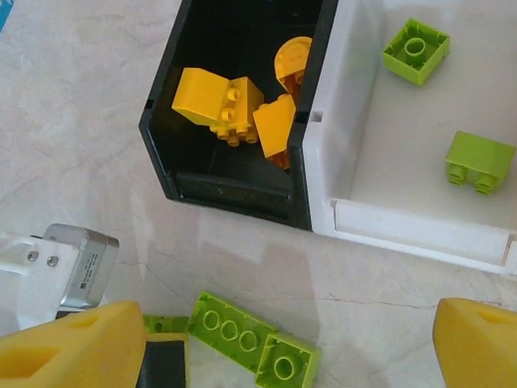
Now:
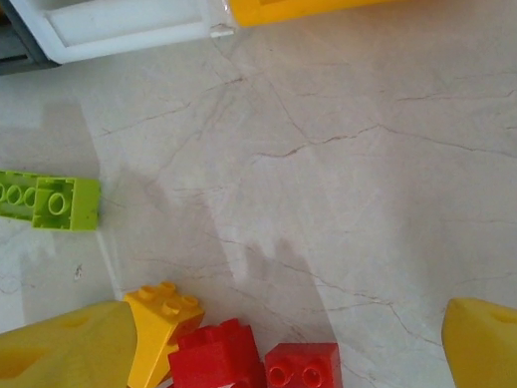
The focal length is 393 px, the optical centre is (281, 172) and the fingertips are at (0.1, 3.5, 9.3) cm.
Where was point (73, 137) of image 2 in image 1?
[294, 288]
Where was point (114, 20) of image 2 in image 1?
[402, 229]
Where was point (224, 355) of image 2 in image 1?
out of view
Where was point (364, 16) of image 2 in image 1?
out of view
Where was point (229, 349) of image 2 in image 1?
out of view
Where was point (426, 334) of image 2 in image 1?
out of view
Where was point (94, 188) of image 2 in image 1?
[318, 358]
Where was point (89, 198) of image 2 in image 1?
[313, 370]
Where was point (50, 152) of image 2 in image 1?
[265, 292]
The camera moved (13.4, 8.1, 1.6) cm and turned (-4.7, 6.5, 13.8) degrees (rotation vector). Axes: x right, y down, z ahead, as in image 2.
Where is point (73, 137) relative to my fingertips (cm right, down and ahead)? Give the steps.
Match in image 1: (294, 288)
Lens distortion: small
With the camera's turn undone = (294, 288) rotated by (4.7, -6.5, -13.8) degrees = (273, 253)
Parallax in x = 273 - 73 = 200 px
Pixels from centre = 273 - 281 = -8 px
Depth = (focal length * move right - pixels from centre * move ahead) / parallax = (393 * 13.4 - (-8) * 1.6) / 200 = (5266.2 - (-12.8)) / 200 = 5279 / 200 = 26.4 cm
Right of the camera = (x - centre x) * depth / focal length = (73 - 281) * 26.4 / 393 = -14.0 cm
Down from the camera = (y - centre y) * depth / focal length = (137 - 172) * 26.4 / 393 = -2.4 cm
From the fingertips = (right, down, depth) - fingertips = (-14.0, -2.4, 26.4) - (0.1, 3.5, 9.3) = (-14.1, -5.9, 17.1) cm
Between the fingers? no
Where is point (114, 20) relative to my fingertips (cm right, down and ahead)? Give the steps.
Match in image 1: (402, 229)
Lens distortion: small
With the camera's turn undone = (402, 229) rotated by (4.7, -6.5, -13.8) degrees = (360, 171)
Parallax in x = 360 - 114 = 246 px
Pixels from centre = 360 - 281 = 79 px
Depth = (focal length * move right - pixels from centre * move ahead) / parallax = (393 * 13.4 - 79 * 1.6) / 246 = (5266.2 - 126.4) / 246 = 5139.8 / 246 = 20.9 cm
Right of the camera ≈ -9.0 cm
Down from the camera ≈ -8.2 cm
From the fingertips = (right, down, depth) - fingertips = (-9.0, -8.2, 20.9) - (0.1, 3.5, 9.3) = (-9.1, -11.7, 11.6) cm
Between the fingers? no
